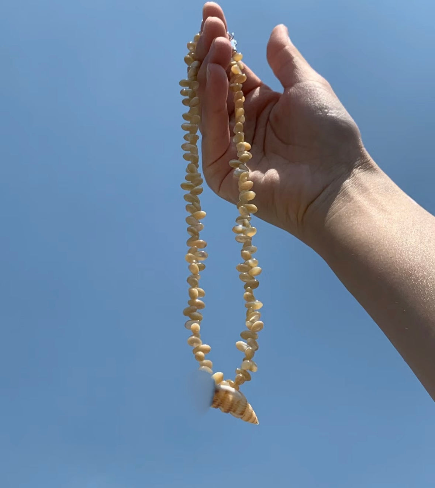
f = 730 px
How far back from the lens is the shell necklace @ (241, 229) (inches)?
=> The camera is 16.3 inches from the shell necklace @ (241, 229).
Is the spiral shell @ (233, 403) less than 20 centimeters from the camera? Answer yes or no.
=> no
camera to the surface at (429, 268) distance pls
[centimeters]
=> It's 36.0 centimeters away.
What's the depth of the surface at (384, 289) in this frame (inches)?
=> It's 14.6 inches away.
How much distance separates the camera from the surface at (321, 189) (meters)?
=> 0.439 meters or so.
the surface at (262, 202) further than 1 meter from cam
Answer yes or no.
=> no
